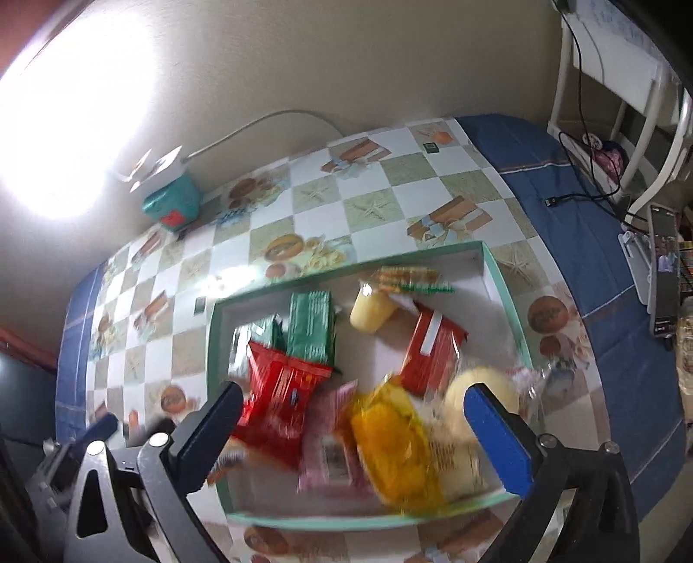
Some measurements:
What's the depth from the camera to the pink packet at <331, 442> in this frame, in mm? 177 mm
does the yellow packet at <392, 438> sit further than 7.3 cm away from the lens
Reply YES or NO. YES
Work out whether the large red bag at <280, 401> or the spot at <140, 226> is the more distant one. the spot at <140, 226>
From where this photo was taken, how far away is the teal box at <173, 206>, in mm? 337 mm
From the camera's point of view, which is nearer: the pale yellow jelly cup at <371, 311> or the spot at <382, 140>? the pale yellow jelly cup at <371, 311>
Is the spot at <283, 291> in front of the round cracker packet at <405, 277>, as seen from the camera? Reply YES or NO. NO
